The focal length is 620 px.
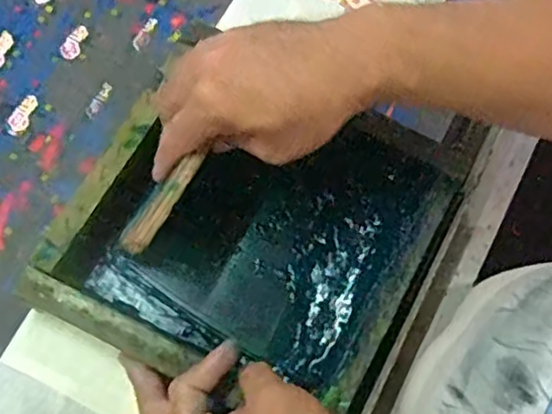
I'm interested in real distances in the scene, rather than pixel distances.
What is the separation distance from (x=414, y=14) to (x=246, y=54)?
0.335 feet

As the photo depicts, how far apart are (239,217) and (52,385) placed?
19.0cm

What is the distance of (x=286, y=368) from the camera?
47.0cm

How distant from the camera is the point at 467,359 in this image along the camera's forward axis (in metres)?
0.39

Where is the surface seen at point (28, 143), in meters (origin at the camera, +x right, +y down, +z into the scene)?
(-0.205, -0.053, 0.530)

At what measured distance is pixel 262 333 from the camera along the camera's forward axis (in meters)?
0.48

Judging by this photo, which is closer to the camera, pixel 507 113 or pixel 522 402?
pixel 522 402

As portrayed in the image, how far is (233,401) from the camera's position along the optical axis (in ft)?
1.42

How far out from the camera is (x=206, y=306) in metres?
0.49

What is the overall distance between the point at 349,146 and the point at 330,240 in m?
0.08

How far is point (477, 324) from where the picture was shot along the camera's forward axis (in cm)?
40.8

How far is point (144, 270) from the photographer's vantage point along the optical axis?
499mm

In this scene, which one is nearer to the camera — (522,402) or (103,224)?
(522,402)

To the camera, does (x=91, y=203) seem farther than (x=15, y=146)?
No

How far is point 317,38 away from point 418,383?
9.64 inches

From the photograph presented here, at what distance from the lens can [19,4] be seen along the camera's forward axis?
56.6cm

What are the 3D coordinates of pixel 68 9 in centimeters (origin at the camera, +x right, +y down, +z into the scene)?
(-18.2, -17.4, 56.4)

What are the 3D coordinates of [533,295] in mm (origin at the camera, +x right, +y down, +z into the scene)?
(162, 56, 386)

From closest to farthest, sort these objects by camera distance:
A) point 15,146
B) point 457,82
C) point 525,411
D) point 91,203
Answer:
point 525,411 < point 457,82 < point 91,203 < point 15,146

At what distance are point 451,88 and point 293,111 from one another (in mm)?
94

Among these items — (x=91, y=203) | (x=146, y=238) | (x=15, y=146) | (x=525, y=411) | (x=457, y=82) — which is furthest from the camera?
(x=15, y=146)

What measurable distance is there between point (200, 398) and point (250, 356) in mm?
83

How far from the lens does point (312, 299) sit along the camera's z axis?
0.49 metres
